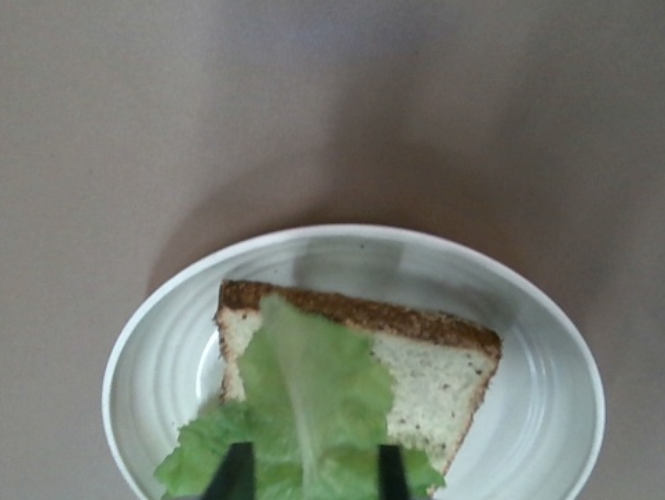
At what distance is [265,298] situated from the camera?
0.629 feet

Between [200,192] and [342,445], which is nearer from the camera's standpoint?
[342,445]

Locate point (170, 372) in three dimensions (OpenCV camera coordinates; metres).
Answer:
(-0.065, 0.049, 0.213)

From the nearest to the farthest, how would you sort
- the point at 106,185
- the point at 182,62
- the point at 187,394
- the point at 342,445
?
1. the point at 342,445
2. the point at 182,62
3. the point at 106,185
4. the point at 187,394

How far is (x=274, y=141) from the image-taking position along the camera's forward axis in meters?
0.182

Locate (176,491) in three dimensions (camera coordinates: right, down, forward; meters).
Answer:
(-0.048, 0.075, 0.162)

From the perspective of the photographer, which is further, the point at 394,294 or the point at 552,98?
the point at 394,294

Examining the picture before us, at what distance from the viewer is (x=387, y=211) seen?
0.190 metres

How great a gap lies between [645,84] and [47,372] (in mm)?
258

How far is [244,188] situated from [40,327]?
0.112 metres

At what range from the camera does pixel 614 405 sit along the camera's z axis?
22.5 centimetres

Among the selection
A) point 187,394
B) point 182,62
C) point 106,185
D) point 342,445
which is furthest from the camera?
point 187,394

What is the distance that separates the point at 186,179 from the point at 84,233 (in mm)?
47

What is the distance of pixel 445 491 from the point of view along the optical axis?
0.246 m

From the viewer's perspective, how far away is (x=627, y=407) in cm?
22.5

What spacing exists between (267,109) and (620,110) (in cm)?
11.3

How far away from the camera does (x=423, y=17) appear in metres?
0.161

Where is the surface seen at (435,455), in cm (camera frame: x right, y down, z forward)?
(4.4, 8.8, 22.2)

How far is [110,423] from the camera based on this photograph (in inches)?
8.28

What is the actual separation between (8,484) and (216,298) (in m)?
0.182

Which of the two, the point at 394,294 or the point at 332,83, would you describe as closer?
the point at 332,83

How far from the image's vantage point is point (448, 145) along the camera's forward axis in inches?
7.02

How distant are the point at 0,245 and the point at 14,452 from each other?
12.0cm
